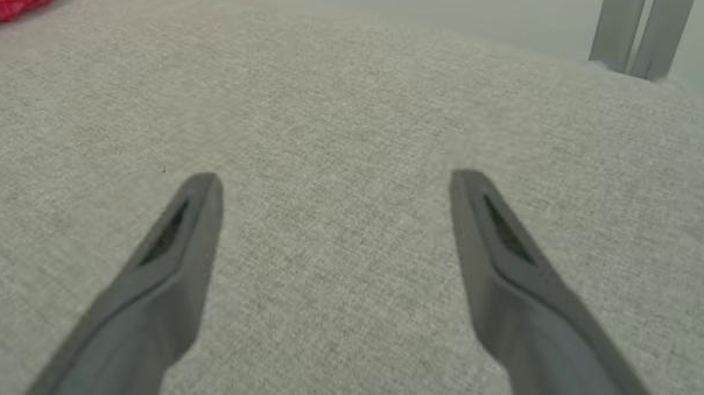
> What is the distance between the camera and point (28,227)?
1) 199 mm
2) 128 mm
1) 199 mm
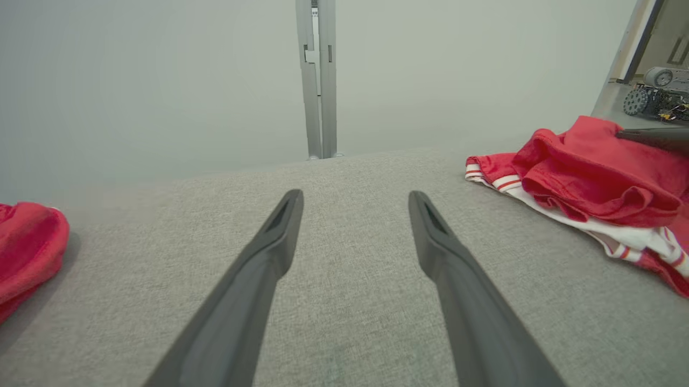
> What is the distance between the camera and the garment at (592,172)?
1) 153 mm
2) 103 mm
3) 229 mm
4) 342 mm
3) 229 mm
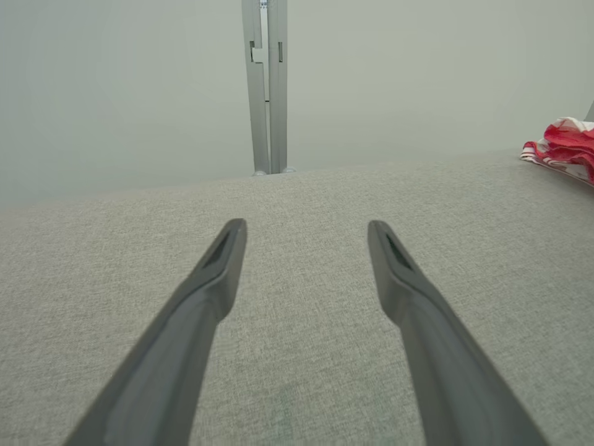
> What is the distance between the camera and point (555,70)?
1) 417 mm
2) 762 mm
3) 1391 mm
2) 762 mm
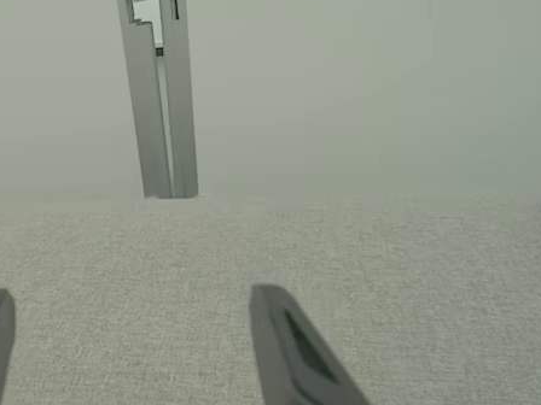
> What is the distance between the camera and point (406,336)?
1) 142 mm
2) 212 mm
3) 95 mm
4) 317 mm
4) 317 mm
